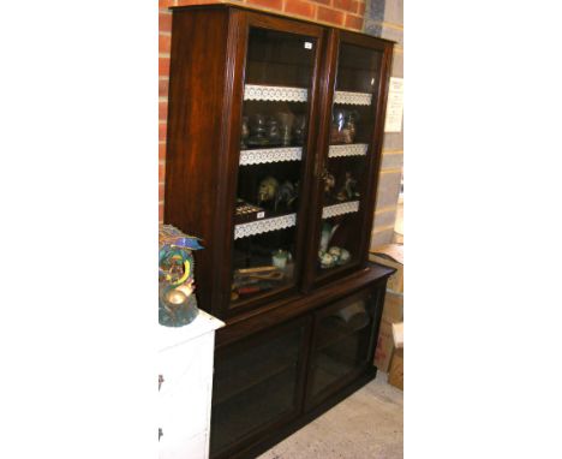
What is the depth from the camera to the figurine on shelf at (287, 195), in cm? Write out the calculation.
Edge pixels: (286, 180), (286, 210)
True span across the view ≈ 11.8 cm
Apparent span = 210 - 180 = 30 px
Focal length ≈ 500 px
Distance = focal length * true span / apparent span = 500 * 11.8 / 30 = 196.7 cm
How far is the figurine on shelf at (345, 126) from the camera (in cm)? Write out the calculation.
Edge pixels: (343, 109), (343, 143)
True span across the view ≈ 14.6 cm
Apparent span = 143 - 109 = 34 px
Distance = focal length * true span / apparent span = 500 * 14.6 / 34 = 214.7 cm
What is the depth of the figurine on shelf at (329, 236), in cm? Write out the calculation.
Edge pixels: (334, 223), (320, 251)
True span across the view ≈ 14.3 cm
Apparent span = sqrt((334 - 320)^2 + (251 - 223)^2) = 31 px
Distance = focal length * true span / apparent span = 500 * 14.3 / 31 = 230.6 cm
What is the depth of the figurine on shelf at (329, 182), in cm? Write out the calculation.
Edge pixels: (328, 171), (329, 193)
True span across the view ≈ 9.8 cm
Apparent span = sqrt((329 - 328)^2 + (193 - 171)^2) = 22 px
Distance = focal length * true span / apparent span = 500 * 9.8 / 22 = 222.7 cm
